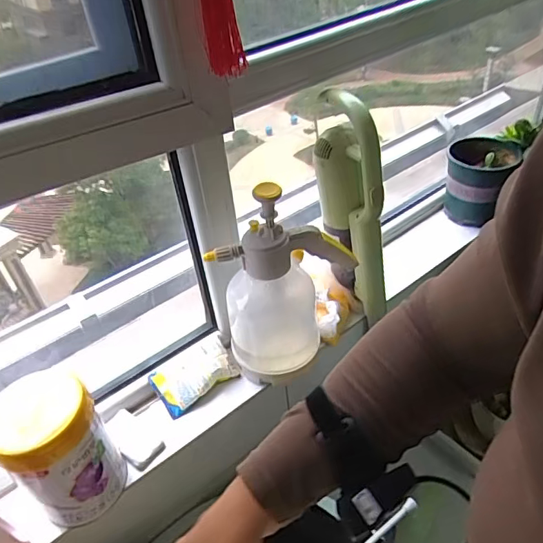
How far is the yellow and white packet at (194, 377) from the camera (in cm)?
85.4
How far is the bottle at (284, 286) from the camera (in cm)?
77.1
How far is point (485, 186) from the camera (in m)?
1.014
